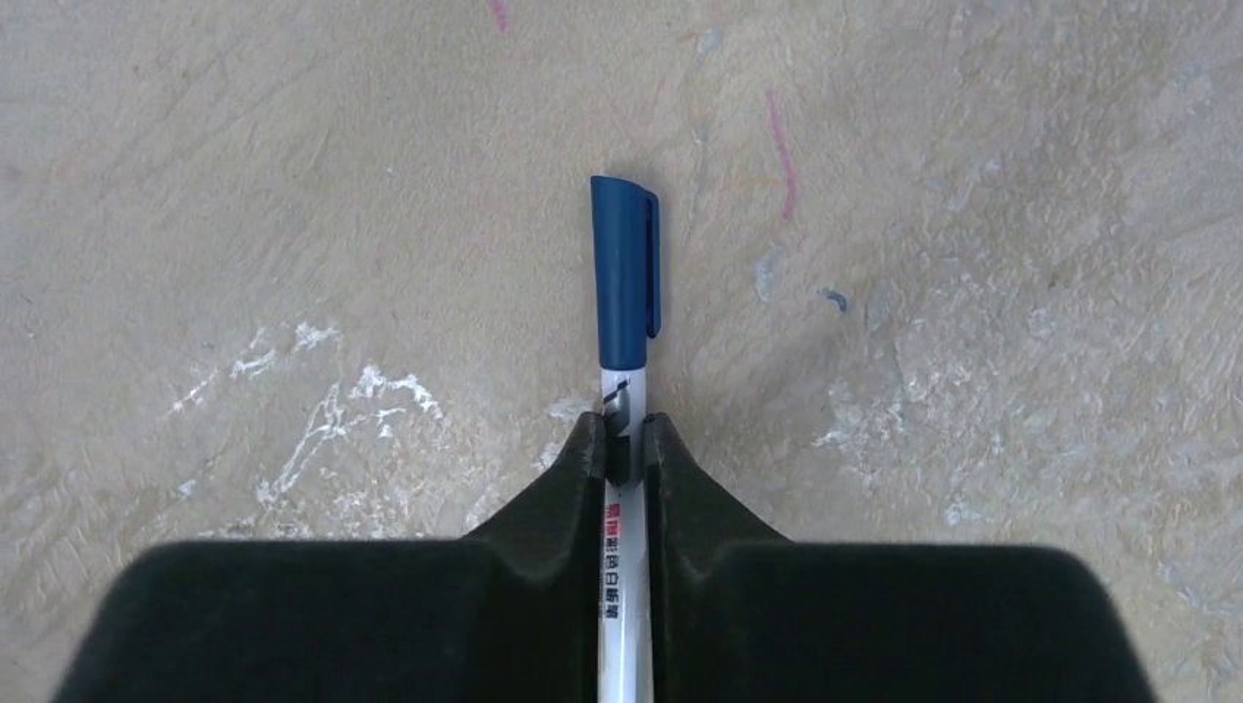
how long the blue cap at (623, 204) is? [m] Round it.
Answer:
0.04 meters
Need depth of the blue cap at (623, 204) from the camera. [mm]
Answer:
134 millimeters
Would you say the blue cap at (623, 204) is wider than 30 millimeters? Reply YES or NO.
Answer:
NO
